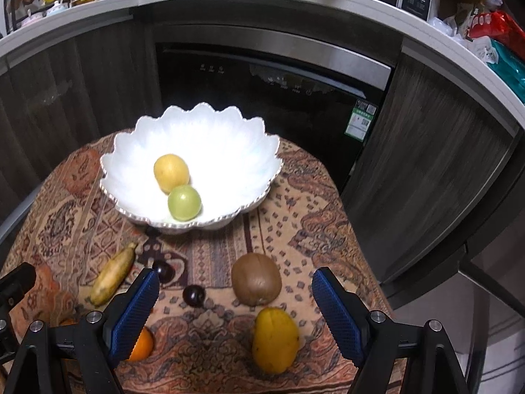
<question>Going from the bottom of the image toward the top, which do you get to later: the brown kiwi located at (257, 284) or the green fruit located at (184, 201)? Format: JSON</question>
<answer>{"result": "the green fruit"}</answer>
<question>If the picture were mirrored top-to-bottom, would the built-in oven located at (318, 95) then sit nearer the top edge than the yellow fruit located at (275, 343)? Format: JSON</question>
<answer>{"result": "no"}</answer>
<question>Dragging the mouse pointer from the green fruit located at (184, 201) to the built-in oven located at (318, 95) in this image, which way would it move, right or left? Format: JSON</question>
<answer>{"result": "right"}</answer>
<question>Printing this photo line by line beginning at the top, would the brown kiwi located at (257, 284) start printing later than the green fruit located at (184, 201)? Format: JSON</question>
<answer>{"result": "yes"}</answer>
